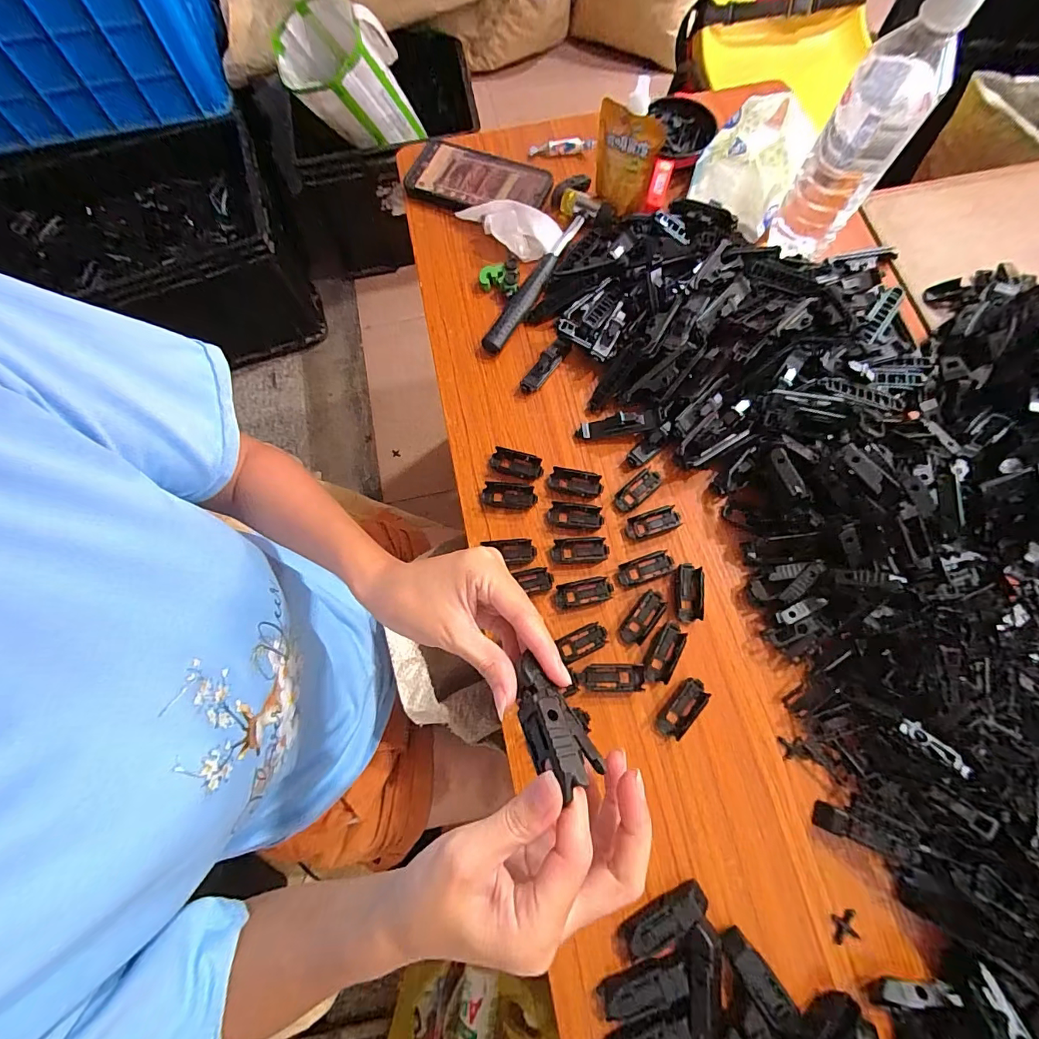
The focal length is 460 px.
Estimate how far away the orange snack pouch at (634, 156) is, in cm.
48.0
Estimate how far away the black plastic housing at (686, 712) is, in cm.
36.7
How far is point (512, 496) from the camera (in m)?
0.421
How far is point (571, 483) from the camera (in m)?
0.421
